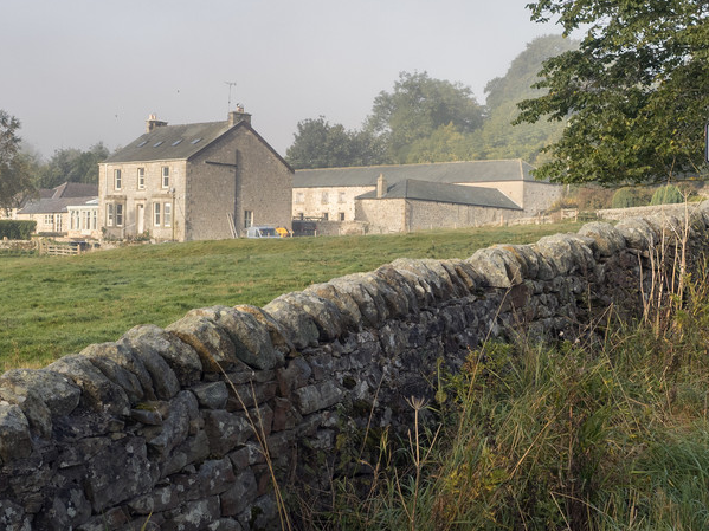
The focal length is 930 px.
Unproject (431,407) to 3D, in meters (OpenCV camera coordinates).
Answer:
(0.46, 0.84, 5.45)

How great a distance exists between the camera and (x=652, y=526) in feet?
14.1

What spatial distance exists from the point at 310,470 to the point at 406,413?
953mm

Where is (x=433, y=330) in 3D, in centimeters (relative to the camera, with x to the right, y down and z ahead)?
(49, 40, 566)

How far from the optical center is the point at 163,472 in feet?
12.2

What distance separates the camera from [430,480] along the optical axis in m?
4.73

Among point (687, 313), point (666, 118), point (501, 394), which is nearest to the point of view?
point (501, 394)

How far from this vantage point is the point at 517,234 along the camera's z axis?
28904 mm

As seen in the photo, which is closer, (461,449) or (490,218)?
(461,449)

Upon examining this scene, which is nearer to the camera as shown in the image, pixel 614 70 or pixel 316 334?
pixel 316 334

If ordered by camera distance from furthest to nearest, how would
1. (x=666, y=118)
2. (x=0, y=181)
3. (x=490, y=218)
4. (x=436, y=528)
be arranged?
(x=490, y=218) > (x=0, y=181) > (x=666, y=118) > (x=436, y=528)

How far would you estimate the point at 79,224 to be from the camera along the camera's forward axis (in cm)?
7560

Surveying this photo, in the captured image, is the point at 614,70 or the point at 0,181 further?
the point at 0,181

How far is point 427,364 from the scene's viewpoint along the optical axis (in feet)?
18.1

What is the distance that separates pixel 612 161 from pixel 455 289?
48.4 feet

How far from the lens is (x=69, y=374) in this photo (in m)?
3.47

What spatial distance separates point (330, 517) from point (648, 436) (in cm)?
201

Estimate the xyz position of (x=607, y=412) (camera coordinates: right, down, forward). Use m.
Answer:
(1.41, 0.82, 5.02)

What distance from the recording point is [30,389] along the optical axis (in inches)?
129

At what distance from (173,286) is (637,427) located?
12174 millimetres

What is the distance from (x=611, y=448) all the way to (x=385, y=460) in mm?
1241

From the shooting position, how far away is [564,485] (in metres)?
4.53

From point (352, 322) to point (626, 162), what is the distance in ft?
52.1
